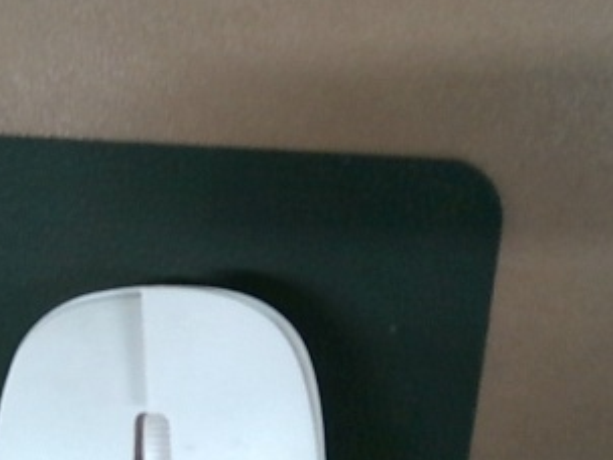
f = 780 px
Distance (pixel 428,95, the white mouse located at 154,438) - 8.0 cm
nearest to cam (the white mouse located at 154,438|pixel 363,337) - The white mouse located at 154,438
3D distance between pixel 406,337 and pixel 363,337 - 0.8 cm
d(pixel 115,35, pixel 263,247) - 4.8 cm
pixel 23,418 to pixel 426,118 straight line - 9.1 cm
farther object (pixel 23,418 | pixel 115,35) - Pixel 115,35
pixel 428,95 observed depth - 15.1 cm
